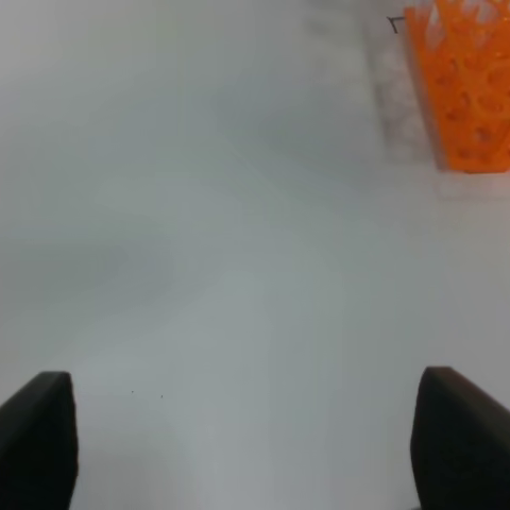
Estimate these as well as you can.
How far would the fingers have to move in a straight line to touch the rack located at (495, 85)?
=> 38.4 centimetres
